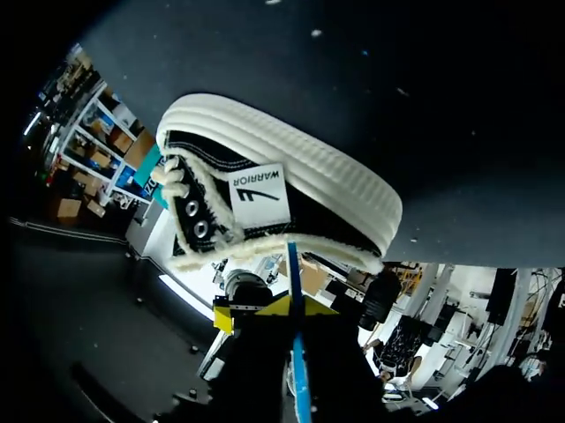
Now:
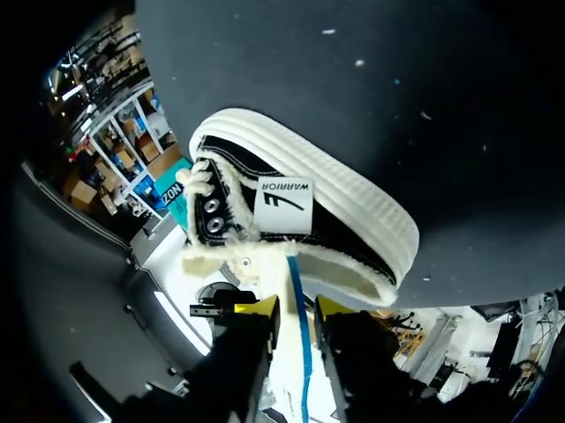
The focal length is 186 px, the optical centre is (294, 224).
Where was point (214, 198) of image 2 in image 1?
[193, 199]
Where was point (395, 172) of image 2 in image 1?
[371, 146]
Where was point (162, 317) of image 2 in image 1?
[173, 299]
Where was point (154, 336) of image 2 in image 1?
[170, 320]
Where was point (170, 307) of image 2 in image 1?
[179, 287]
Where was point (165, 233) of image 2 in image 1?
[156, 216]
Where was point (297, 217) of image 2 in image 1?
[274, 207]
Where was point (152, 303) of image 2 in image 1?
[160, 287]
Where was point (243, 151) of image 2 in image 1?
[208, 142]
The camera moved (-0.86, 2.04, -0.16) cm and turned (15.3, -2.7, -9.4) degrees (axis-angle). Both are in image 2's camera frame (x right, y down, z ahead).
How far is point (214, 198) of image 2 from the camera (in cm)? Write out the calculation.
Same point in image 1: (193, 199)
Lens distortion: too large to triangulate
Depth by eye ~ 12.3 cm
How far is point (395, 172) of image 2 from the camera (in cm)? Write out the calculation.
Same point in image 1: (371, 146)
Lens distortion: too large to triangulate
Depth by eye ~ 9.3 cm
